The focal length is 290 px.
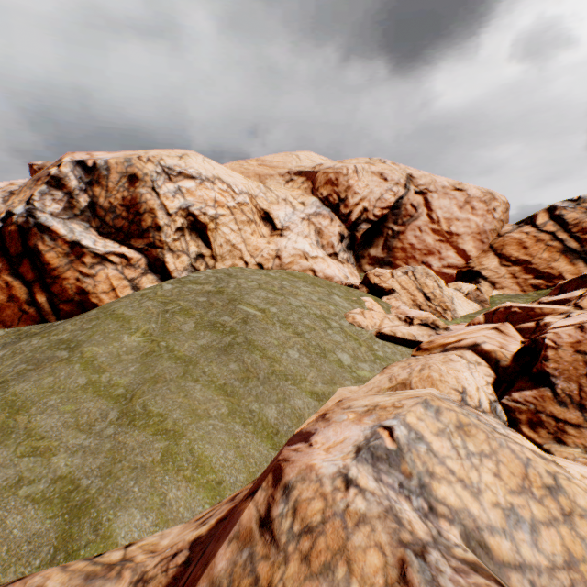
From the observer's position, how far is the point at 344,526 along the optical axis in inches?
124

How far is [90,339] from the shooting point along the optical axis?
650 inches

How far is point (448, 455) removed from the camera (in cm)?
425

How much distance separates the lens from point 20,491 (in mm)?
8859

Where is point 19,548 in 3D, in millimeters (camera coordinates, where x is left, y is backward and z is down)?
(7054, -7562, 6582)

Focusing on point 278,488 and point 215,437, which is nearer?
point 278,488

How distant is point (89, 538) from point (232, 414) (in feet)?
18.3

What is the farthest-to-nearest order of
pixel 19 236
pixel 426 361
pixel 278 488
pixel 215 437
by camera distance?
1. pixel 19 236
2. pixel 426 361
3. pixel 215 437
4. pixel 278 488

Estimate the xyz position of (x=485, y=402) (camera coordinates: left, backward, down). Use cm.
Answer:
(-776, -1186, 439)

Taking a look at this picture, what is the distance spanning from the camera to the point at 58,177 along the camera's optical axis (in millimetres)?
24500

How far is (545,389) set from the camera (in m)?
11.4

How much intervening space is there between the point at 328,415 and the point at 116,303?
64.8ft

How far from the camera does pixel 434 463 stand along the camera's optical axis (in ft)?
13.5

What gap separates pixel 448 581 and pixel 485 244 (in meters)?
44.8

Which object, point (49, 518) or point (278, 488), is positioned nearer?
point (278, 488)

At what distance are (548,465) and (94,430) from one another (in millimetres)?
13421

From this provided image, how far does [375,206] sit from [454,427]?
3729 centimetres

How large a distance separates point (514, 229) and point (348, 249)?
21841 millimetres

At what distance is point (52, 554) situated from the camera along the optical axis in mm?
7410

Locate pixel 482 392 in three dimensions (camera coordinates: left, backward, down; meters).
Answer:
(-7.78, -12.06, 4.05)

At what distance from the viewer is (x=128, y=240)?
2466 centimetres

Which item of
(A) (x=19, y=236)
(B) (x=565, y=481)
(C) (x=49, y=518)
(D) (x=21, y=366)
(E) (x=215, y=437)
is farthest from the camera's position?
(A) (x=19, y=236)

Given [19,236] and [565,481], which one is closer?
[565,481]
